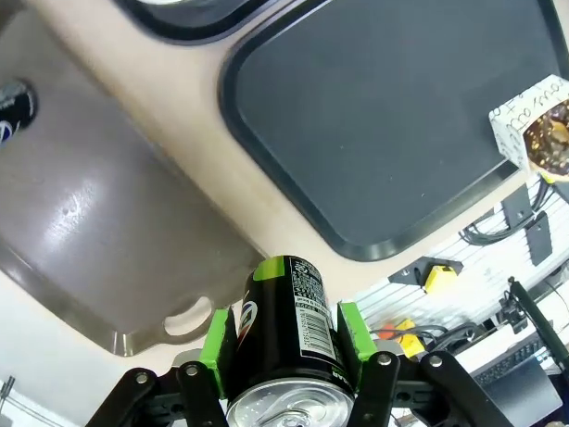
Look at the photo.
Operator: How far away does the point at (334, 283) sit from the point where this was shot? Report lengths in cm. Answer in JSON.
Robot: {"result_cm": 38.6}
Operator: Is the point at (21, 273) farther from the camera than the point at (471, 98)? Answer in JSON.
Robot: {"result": true}
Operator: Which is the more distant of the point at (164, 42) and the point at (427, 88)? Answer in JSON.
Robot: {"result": "point at (427, 88)"}
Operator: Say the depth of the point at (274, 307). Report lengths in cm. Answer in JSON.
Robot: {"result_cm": 15.6}
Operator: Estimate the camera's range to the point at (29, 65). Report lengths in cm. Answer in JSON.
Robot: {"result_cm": 21.5}
